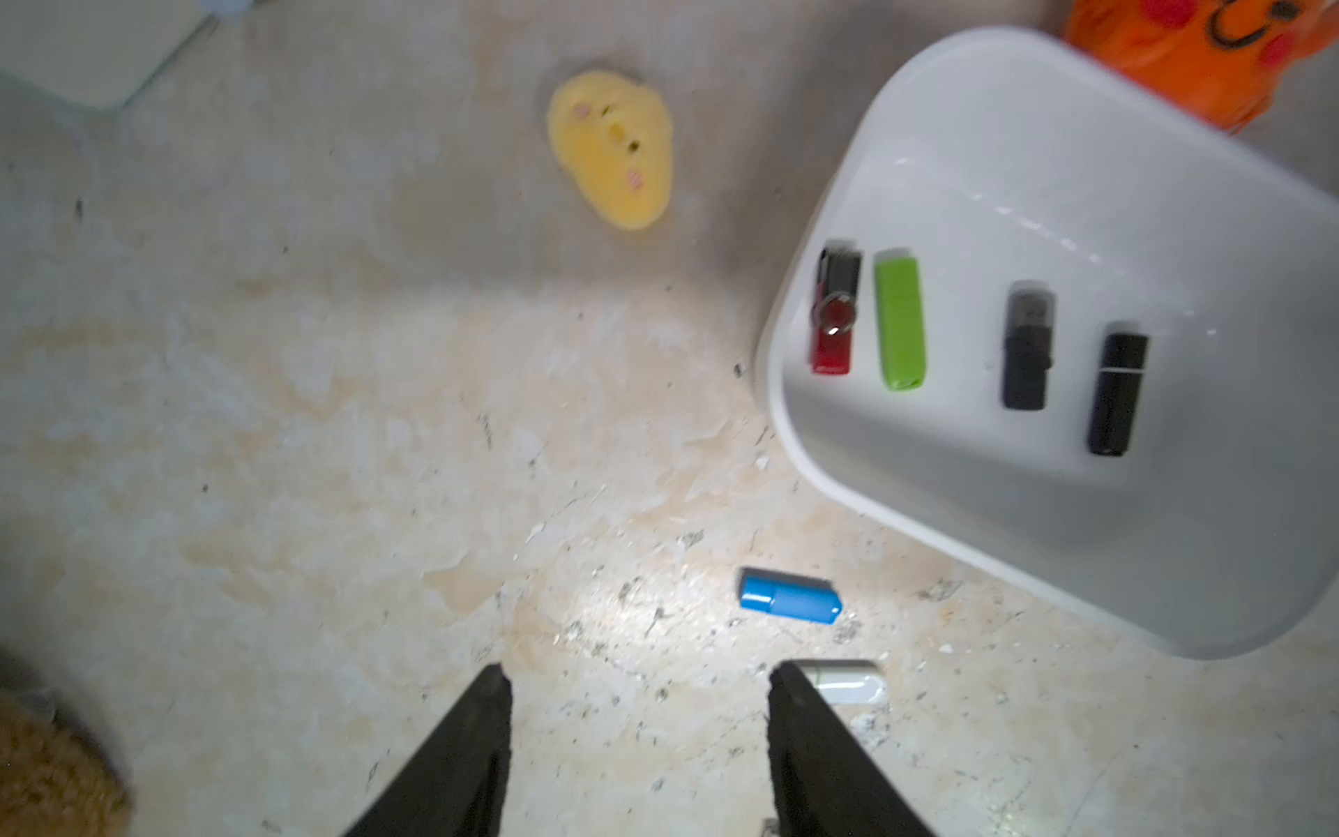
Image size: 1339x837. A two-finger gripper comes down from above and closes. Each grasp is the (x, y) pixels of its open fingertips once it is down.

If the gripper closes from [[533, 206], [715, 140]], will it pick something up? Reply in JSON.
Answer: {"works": true}

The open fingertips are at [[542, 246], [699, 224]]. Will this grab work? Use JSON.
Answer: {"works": false, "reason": "slips"}

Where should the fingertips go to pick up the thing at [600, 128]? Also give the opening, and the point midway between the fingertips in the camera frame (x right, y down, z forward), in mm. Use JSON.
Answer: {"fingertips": [[538, 180], [696, 149]], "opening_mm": 75, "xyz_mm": [-19, -111, 218]}

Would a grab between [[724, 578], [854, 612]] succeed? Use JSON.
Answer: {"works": true}

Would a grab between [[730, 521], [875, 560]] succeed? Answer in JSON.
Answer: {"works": false, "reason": "misses"}

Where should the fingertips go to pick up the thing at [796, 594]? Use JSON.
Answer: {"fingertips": [[784, 649], [800, 545]]}

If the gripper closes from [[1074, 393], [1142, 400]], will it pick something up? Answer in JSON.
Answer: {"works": true}

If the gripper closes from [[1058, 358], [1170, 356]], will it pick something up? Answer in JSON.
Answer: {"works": true}

